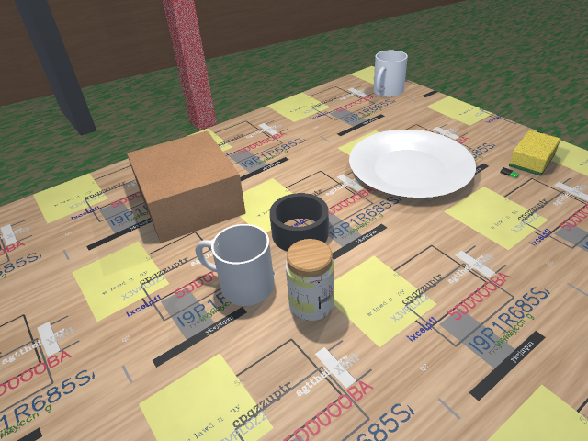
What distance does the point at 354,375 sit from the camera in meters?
0.541

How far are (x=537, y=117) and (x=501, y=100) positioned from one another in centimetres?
25.1

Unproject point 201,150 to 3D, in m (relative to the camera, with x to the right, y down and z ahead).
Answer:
(-0.163, -0.124, 0.794)

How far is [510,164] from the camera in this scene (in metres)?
0.846

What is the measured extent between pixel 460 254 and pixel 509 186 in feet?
0.701

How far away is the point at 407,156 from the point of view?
2.912ft

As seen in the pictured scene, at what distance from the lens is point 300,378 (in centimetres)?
54.1

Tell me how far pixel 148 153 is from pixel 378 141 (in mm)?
450

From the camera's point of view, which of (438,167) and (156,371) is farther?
(438,167)

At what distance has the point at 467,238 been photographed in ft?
2.326

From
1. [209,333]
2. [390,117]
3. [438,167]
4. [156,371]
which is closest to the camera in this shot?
[156,371]

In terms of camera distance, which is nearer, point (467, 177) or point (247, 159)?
point (467, 177)

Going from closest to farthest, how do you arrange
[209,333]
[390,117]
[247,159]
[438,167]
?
[209,333]
[438,167]
[247,159]
[390,117]

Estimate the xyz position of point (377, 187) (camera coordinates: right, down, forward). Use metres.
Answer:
(0.146, -0.057, 0.786)

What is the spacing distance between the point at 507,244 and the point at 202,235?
0.486 m

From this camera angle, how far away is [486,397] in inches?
20.12

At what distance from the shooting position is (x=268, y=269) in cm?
61.6

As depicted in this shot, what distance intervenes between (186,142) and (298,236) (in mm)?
294

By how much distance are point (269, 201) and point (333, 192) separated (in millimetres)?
119

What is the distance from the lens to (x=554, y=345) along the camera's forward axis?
556 millimetres

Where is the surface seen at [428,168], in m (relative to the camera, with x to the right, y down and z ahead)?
(0.256, -0.099, 0.853)

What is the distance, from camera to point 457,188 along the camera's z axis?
77.0 cm

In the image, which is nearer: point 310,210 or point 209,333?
point 209,333
